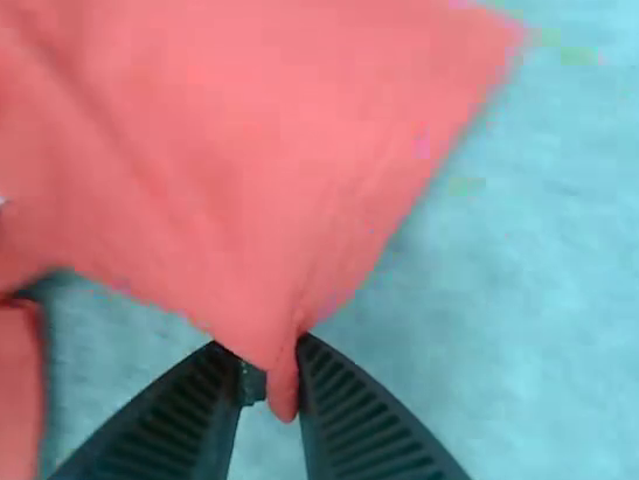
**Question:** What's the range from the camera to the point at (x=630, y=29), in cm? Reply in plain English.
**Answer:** Relative to the camera, the point at (x=630, y=29) sits at a depth of 21.8 cm.

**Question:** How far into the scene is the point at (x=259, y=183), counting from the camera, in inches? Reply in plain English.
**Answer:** The point at (x=259, y=183) is at a depth of 6.7 in.

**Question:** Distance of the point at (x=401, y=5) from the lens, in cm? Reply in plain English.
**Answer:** In camera coordinates, the point at (x=401, y=5) has a depth of 17.4 cm.

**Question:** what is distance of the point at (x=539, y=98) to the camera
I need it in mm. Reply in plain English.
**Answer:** The point at (x=539, y=98) is at a depth of 211 mm.

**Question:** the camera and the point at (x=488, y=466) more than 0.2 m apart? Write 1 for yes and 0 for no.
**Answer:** 1

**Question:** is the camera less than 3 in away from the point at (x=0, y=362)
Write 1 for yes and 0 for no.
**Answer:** 0

